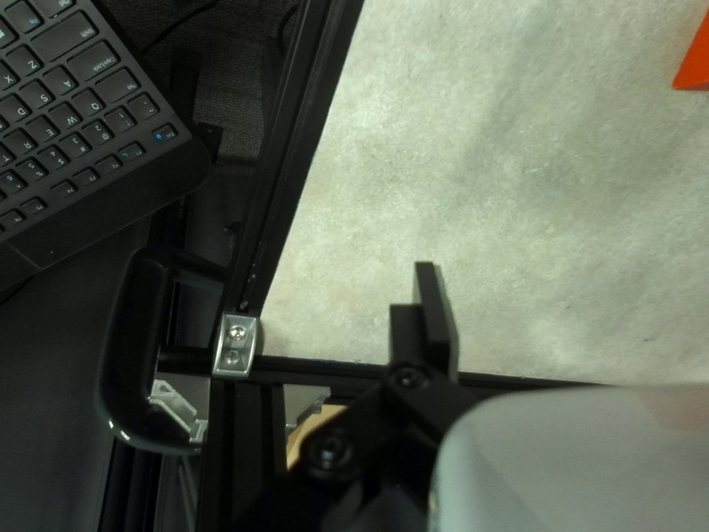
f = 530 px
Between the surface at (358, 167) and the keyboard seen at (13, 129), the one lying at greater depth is the keyboard seen at (13, 129).
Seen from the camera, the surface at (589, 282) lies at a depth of 12 inches.
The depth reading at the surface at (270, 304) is 11 inches.
